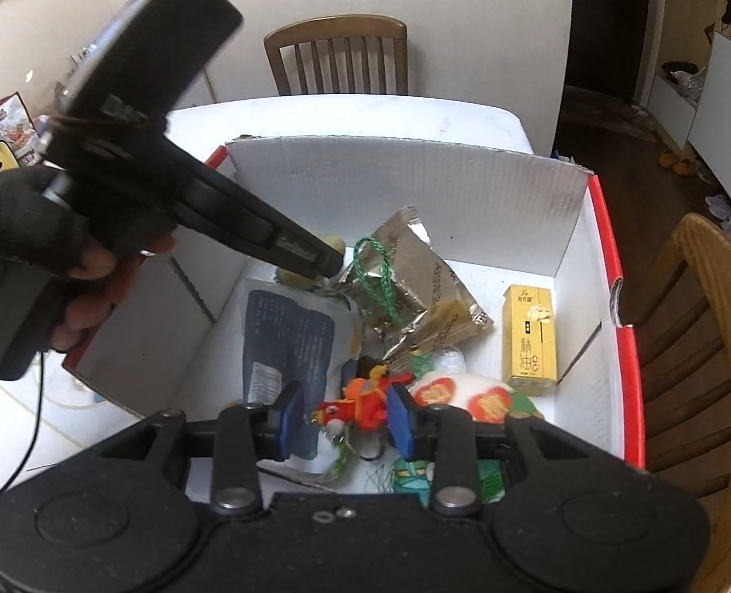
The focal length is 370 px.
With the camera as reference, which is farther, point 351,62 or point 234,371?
point 351,62

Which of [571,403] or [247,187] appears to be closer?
[571,403]

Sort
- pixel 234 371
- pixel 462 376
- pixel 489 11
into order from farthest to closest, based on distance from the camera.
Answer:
pixel 489 11 > pixel 234 371 > pixel 462 376

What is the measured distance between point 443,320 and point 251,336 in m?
0.114

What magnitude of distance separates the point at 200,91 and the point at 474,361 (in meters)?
1.414

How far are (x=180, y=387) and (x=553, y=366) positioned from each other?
0.268 m

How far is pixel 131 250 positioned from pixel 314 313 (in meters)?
0.116

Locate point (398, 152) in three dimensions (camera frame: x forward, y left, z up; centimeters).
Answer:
(24.5, -2.3, 10.0)

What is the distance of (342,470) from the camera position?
213mm

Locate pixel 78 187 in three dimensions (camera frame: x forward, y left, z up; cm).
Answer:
(10.3, 10.5, 4.1)

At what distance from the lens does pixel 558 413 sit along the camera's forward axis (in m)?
0.212

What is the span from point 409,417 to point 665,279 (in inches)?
19.14

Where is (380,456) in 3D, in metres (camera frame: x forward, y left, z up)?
(0.218, -0.010, -0.099)

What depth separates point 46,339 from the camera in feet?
0.378

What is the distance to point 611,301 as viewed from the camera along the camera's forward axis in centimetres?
16.0

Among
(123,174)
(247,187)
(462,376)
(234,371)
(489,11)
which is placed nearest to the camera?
(123,174)

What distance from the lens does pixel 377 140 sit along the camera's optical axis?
0.242 meters

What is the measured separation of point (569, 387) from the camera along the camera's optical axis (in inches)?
8.04

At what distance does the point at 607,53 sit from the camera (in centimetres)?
184.4

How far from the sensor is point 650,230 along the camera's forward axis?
4.431 feet

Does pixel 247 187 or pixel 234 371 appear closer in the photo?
pixel 234 371

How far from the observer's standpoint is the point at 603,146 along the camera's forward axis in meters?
1.770

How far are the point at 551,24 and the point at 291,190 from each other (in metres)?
1.136
